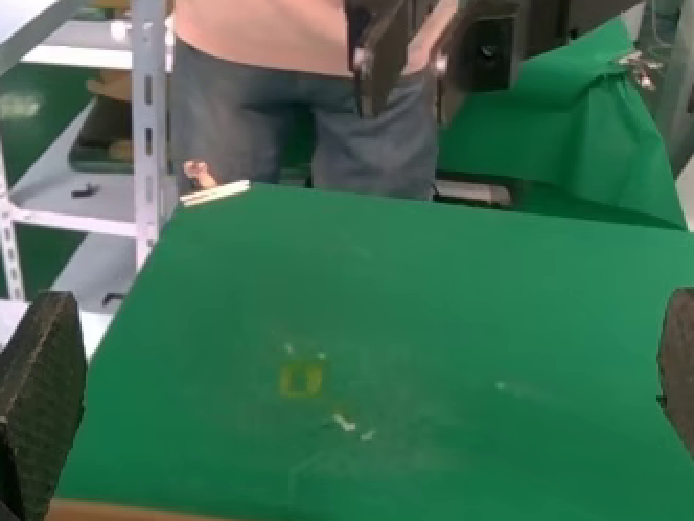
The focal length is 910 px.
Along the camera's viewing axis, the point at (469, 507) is 60.0 cm out.
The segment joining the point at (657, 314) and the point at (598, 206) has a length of 60.7 cm.
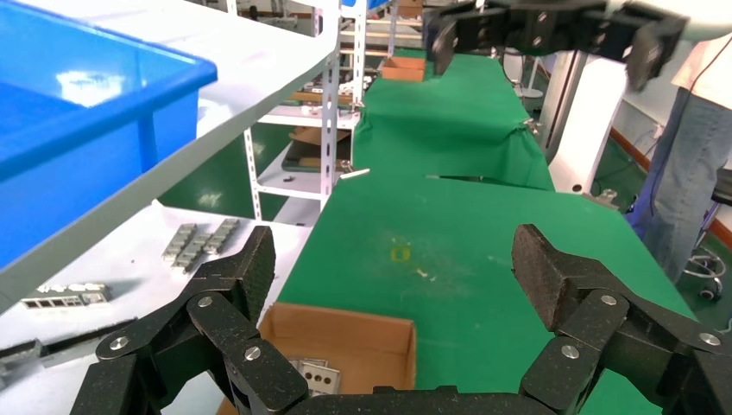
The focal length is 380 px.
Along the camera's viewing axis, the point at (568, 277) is 11.8 cm out.
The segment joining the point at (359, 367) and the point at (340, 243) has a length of 24.2 cm.
